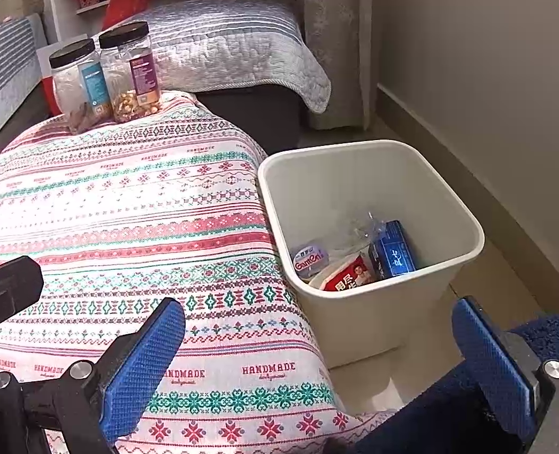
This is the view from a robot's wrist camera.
Is the spot at pixel (337, 156) or the spot at pixel (366, 246) the nearer one? the spot at pixel (337, 156)
Is the spot at pixel (158, 248) or the spot at pixel (376, 232) the nearer one? the spot at pixel (158, 248)
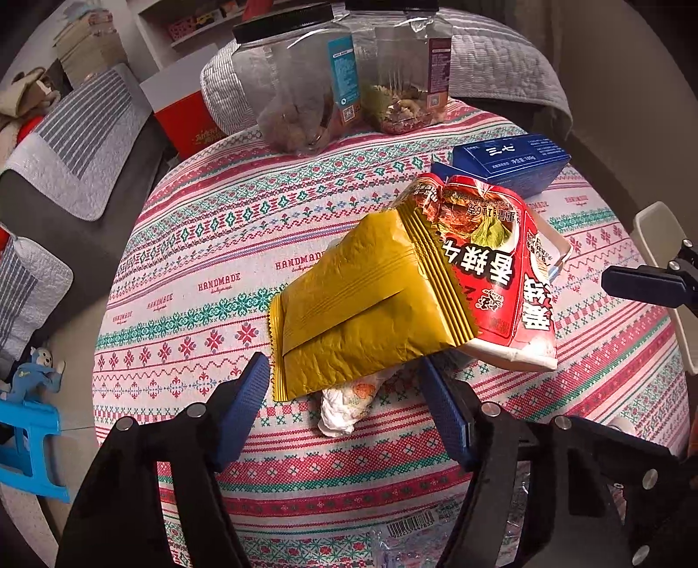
Is the spot at pixel (325, 267) or the spot at pixel (268, 420) the nearer one? the spot at pixel (325, 267)
Is the spot at pixel (398, 468) or the spot at pixel (420, 170) the nearer one? the spot at pixel (398, 468)
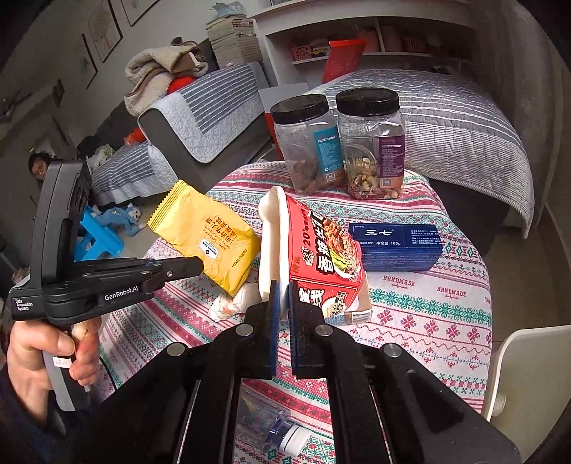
Is the spot at pixel (292, 69) or the spot at pixel (226, 254) the nearer one? the spot at pixel (226, 254)
Is the spot at pixel (385, 171) or the spot at pixel (459, 307) the nearer one? the spot at pixel (459, 307)
